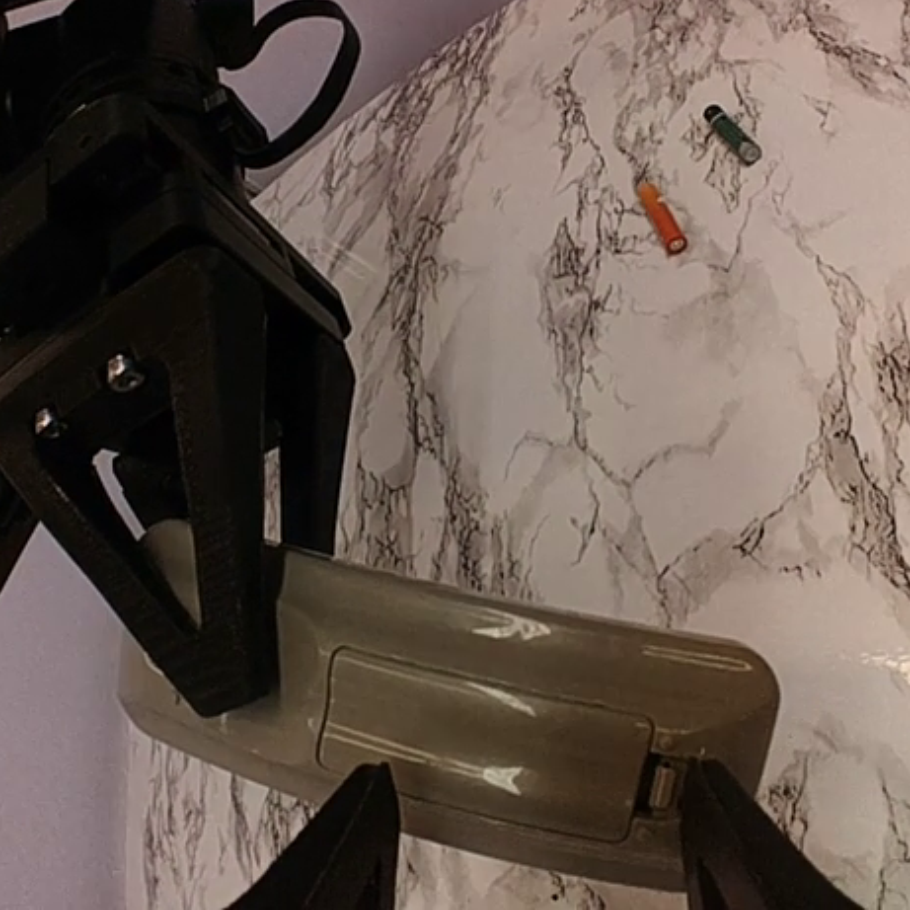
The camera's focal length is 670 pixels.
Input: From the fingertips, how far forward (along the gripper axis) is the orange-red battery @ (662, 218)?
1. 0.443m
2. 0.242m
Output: 2
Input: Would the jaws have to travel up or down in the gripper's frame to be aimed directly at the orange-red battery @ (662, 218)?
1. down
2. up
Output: 2
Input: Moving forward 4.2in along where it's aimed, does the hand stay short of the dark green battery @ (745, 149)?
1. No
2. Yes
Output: 2
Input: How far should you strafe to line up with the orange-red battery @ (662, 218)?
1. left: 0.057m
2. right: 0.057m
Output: 2
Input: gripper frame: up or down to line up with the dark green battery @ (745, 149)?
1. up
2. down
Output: 1
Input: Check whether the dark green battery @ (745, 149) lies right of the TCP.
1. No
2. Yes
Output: 2
